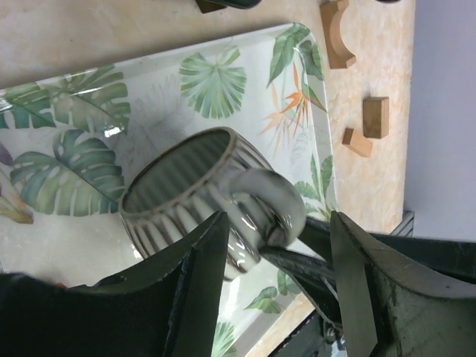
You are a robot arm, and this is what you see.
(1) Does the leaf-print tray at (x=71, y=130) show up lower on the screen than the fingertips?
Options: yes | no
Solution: no
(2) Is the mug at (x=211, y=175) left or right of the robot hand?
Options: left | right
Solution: left
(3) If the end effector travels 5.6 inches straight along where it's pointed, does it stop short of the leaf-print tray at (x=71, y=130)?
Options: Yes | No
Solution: No
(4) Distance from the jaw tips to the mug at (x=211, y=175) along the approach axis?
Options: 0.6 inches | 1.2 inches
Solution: 1.2 inches
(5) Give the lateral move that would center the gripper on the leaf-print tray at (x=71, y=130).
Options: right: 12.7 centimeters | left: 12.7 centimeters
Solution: left: 12.7 centimeters
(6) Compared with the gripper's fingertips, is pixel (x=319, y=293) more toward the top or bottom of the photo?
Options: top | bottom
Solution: bottom
